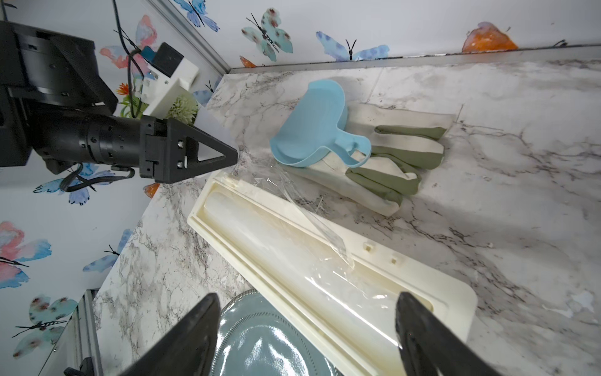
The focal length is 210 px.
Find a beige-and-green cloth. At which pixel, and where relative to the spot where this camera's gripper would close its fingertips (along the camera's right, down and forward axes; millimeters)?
[399, 153], offset (119, -88, 160)

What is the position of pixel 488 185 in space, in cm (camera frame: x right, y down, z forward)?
(18.5, -0.1, 20.8)

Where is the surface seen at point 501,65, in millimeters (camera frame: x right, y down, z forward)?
(231, -131, 242)

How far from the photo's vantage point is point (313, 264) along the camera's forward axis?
0.195 metres

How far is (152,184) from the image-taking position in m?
0.649

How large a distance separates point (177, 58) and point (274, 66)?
0.334m

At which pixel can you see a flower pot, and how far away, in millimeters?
(182, 107), 315 millimeters

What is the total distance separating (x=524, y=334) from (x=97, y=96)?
0.435 m

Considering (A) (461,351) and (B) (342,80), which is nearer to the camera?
(A) (461,351)

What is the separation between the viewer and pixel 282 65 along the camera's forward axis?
523mm

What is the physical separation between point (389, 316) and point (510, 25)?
325mm

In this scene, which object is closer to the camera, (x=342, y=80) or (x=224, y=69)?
(x=342, y=80)

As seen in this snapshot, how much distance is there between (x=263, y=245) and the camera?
23.4 cm

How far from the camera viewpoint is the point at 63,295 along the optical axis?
56.5cm

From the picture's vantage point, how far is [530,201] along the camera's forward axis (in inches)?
7.40

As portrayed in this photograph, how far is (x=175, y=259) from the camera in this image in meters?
0.435

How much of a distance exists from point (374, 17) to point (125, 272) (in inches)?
28.64

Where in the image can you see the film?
[312, 225]

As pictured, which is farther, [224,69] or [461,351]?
[224,69]

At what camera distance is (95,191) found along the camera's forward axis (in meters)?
0.562
